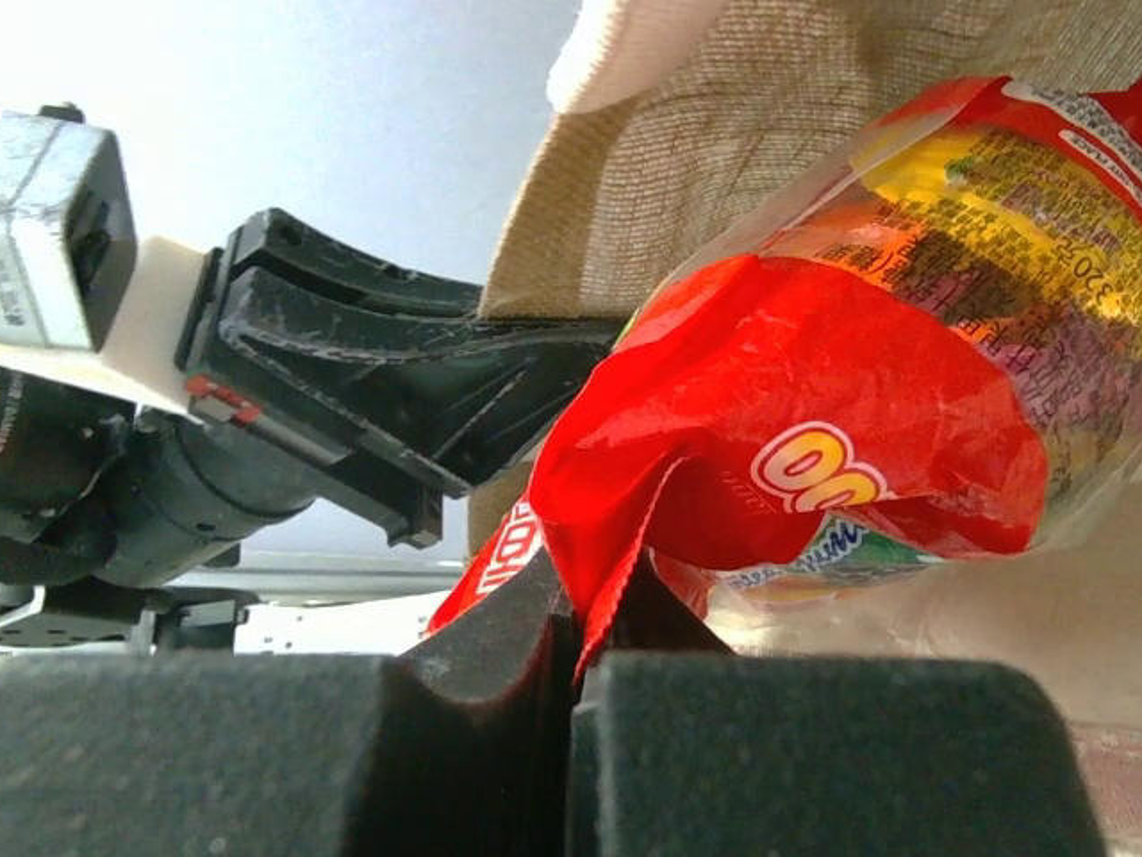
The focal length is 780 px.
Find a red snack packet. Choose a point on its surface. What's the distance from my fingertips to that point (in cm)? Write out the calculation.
Where the fingertips would meet: pixel (599, 522), depth ≈ 14.9 cm
Red snack packet: pixel (907, 366), depth ≈ 10.3 cm
Forward = object depth - fingertip depth = 10.3 - 14.9 = -4.6 cm
Right of the fingertips ≈ 4.3 cm
Down from the fingertips ≈ -2.6 cm
Total distance = √(forward² + right² + down²) = √((-4.6)² + 4.3² + (-2.6)²) = 6.8 cm
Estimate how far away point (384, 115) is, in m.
0.59
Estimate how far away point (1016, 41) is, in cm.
18.8
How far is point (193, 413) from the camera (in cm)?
20.7
